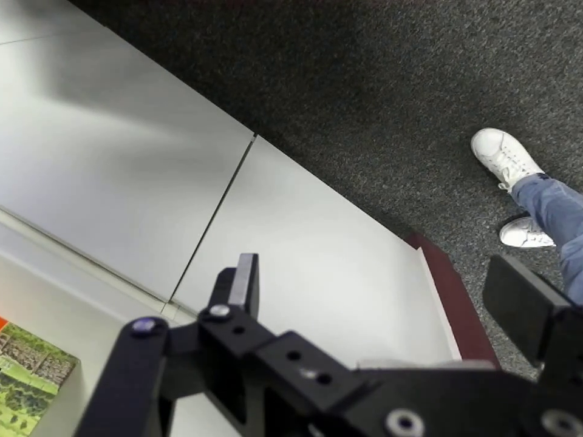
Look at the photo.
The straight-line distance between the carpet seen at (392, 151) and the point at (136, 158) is 0.84 m.
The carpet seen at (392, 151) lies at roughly 1.36 m from the camera.
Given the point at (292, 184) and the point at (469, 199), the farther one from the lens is the point at (469, 199).
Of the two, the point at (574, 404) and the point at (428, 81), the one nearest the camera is the point at (574, 404).
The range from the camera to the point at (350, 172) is 1.40 m.
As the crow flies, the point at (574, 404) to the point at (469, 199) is 1.46 m.
